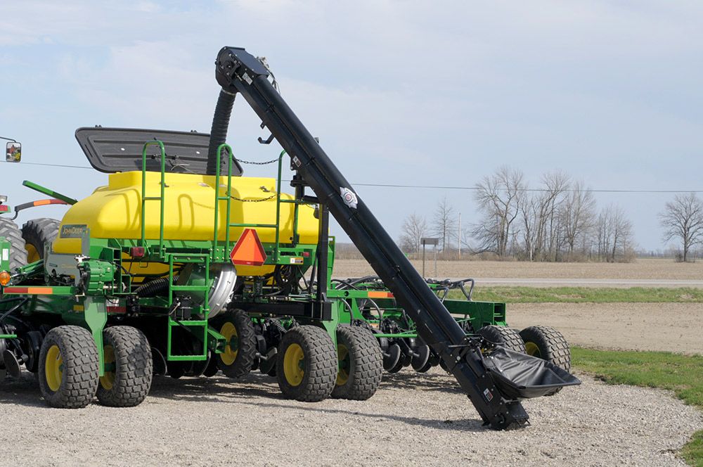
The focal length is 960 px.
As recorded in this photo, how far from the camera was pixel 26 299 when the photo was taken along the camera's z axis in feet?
38.9

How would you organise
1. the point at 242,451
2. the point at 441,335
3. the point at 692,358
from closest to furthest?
the point at 242,451 < the point at 441,335 < the point at 692,358

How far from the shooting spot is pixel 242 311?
11977mm

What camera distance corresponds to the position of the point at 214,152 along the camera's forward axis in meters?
12.4

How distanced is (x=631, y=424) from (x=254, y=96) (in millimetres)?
5588

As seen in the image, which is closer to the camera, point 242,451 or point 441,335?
point 242,451

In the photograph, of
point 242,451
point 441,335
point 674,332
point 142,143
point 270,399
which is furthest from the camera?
point 674,332

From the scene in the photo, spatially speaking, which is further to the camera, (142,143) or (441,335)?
(142,143)

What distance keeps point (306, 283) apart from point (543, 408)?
3559 mm

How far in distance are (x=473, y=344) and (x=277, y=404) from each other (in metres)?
2.60

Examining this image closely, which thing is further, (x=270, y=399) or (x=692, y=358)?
(x=692, y=358)

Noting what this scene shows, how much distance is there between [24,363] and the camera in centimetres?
1148

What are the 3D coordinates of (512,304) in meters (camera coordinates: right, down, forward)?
(5.22, 2.32, 31.09)

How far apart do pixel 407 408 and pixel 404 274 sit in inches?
64.2

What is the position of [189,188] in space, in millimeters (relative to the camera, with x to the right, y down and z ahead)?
(-1963, -549, 11602)

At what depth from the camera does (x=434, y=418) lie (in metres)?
9.76

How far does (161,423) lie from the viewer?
927cm

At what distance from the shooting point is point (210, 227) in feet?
37.6

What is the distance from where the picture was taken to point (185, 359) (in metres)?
10.7

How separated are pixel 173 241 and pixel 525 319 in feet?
52.3

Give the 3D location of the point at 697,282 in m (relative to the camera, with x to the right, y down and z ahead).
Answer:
(19.06, 2.69, 52.72)

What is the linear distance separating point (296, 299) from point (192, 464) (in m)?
4.74

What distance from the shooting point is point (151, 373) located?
10.4m
